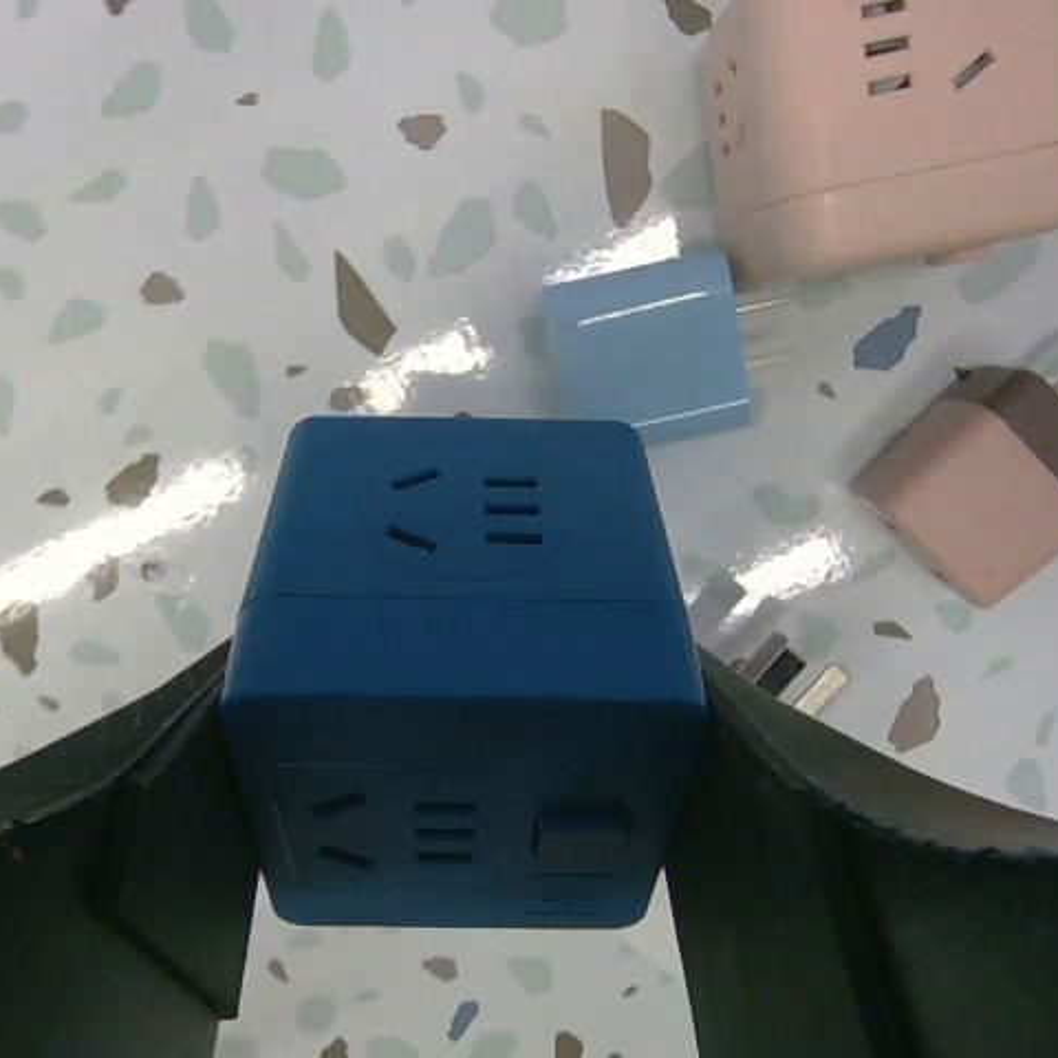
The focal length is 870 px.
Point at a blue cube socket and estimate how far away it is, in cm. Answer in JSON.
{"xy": [461, 706], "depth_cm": 9.8}
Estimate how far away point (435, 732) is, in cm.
10.1
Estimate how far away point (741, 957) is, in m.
0.093
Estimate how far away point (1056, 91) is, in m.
0.152
